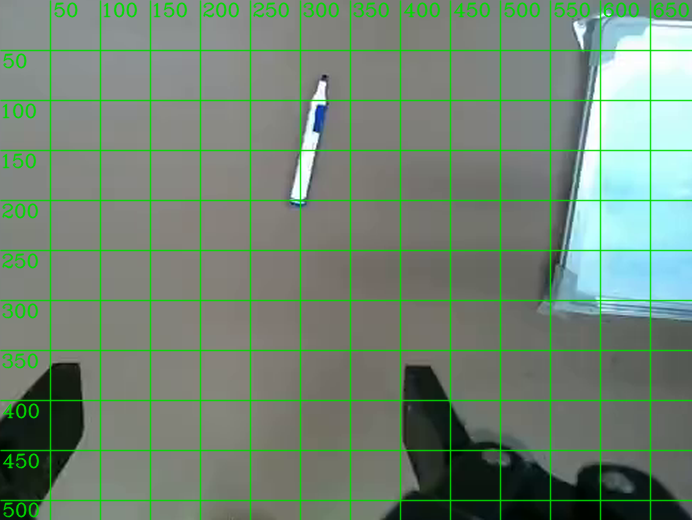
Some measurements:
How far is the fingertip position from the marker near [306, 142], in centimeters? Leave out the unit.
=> 42
